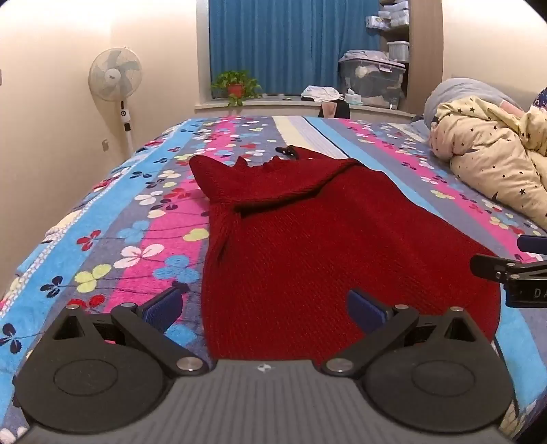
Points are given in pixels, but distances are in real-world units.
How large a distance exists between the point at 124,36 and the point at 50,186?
1.369 metres

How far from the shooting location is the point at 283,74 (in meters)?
2.286

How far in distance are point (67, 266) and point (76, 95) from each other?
165.9cm

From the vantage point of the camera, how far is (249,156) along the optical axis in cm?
80.2

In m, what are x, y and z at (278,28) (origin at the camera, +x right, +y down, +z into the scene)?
(0.128, -2.025, 1.990)

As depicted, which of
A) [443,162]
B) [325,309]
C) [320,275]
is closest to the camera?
[325,309]

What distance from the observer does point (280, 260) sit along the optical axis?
0.346 metres

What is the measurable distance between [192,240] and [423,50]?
2.518m

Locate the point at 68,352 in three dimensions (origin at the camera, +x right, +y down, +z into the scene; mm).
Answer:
(-57, 36, 50)

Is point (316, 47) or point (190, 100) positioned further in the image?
point (316, 47)

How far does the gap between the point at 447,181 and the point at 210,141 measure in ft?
3.028

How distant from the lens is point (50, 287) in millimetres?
290

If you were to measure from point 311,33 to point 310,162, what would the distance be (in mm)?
2345

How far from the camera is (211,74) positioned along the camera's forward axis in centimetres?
224.1

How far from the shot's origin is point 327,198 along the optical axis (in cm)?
49.8

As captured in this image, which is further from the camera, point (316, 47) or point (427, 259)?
point (316, 47)

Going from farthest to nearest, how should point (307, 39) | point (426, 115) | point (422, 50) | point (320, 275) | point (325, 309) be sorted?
1. point (307, 39)
2. point (422, 50)
3. point (426, 115)
4. point (320, 275)
5. point (325, 309)

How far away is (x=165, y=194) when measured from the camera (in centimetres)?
57.2

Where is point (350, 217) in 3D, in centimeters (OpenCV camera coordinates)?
(15.2, -2.0, 43.8)

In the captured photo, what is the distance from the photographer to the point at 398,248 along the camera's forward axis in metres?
0.359

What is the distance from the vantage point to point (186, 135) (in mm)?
1098

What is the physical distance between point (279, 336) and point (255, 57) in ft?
8.815

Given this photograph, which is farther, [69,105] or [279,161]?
[69,105]
